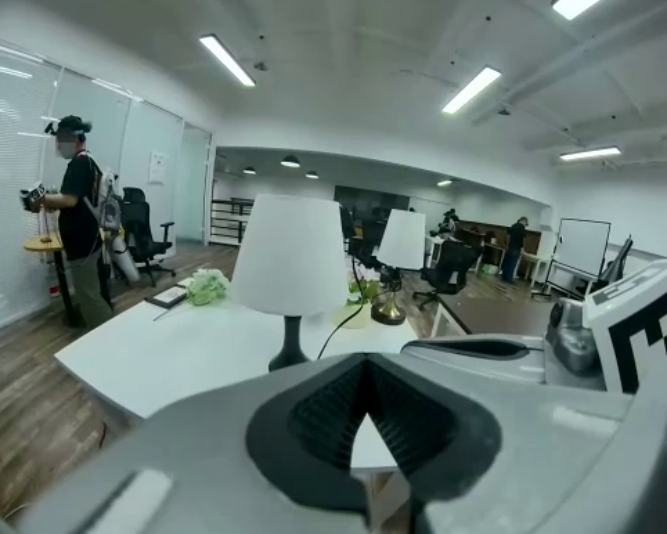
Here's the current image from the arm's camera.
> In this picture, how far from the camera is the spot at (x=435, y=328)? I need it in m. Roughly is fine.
approximately 1.01 m
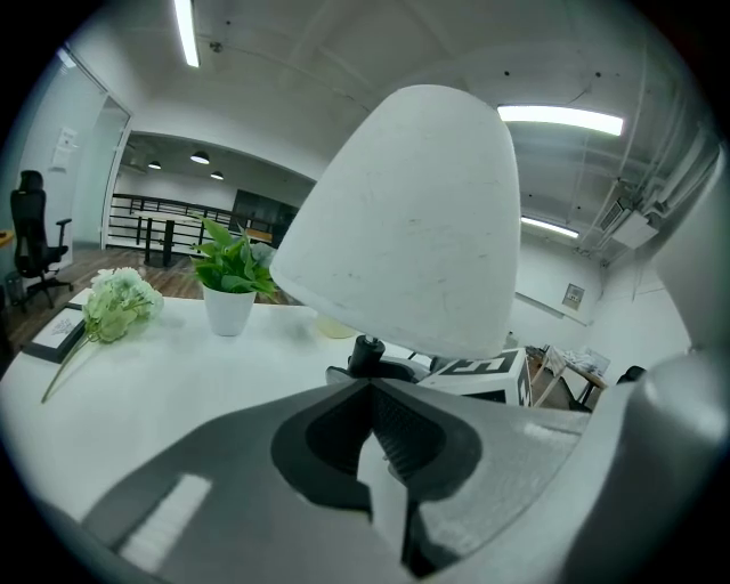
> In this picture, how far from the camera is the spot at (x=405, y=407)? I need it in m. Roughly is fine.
approximately 0.07 m
